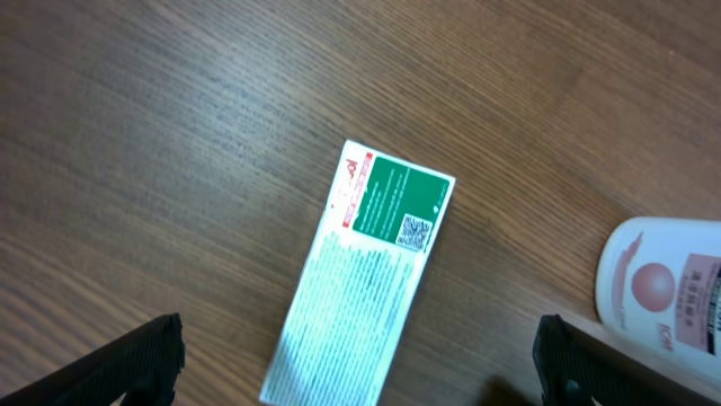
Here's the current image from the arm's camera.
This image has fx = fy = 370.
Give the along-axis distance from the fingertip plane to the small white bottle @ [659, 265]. 5.8 centimeters
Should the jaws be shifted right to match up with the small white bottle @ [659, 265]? Yes
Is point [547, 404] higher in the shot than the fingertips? No
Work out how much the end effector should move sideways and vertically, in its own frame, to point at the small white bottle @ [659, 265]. 12.9 centimeters to the right and 2.0 centimeters down
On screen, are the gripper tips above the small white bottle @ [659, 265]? No
